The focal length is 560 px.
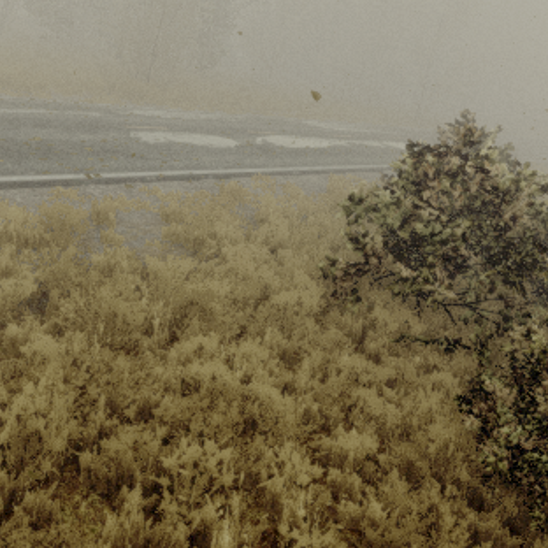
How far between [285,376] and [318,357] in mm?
594

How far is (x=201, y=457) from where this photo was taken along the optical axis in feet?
15.3

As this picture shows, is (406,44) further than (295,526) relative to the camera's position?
Yes

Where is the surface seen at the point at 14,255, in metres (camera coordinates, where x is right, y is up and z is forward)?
(-3.43, 0.29, 7.50)

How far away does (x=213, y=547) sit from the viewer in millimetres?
4208

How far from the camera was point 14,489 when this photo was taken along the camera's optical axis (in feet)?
14.5

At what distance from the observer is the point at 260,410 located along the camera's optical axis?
5759mm

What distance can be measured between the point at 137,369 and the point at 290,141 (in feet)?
48.5

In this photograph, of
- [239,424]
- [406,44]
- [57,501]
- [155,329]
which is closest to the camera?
[57,501]

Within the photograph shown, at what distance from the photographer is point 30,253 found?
755 centimetres

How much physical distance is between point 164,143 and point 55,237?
7.22 m

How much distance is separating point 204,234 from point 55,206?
238cm

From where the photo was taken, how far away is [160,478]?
15.3 ft

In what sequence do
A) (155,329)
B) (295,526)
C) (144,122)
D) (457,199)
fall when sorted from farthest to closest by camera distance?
(144,122), (457,199), (155,329), (295,526)

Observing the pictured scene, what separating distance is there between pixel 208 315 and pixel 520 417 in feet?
11.4

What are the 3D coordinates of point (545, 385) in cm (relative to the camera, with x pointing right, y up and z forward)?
(214, -84, 462)

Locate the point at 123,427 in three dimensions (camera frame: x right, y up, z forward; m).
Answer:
(-1.32, -1.30, 5.25)

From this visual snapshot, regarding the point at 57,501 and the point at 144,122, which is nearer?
the point at 57,501

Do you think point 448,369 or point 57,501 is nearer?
point 57,501

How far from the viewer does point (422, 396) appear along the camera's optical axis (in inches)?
241

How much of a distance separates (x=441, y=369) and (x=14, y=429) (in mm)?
4752

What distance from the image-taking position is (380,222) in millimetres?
7648

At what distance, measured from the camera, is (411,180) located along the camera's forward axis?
7.90 metres
